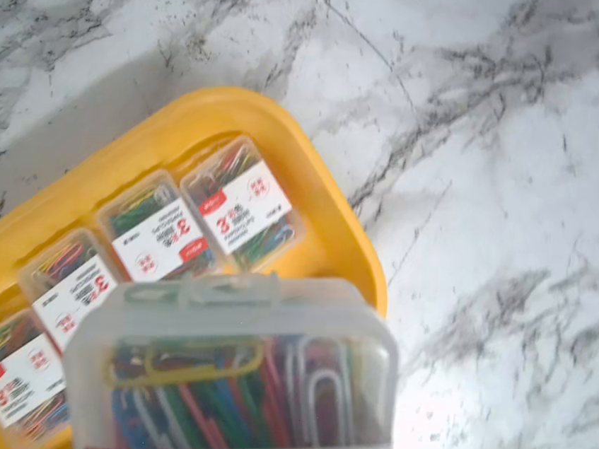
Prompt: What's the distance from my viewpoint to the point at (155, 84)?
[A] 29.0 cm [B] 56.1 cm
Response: A

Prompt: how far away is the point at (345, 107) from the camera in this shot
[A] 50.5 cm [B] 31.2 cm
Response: B

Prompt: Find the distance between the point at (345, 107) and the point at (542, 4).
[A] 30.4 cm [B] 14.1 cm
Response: B

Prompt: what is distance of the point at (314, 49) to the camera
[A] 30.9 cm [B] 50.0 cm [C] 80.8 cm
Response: A

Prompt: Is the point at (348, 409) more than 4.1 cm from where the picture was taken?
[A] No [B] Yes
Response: B

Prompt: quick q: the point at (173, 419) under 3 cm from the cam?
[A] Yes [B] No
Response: B

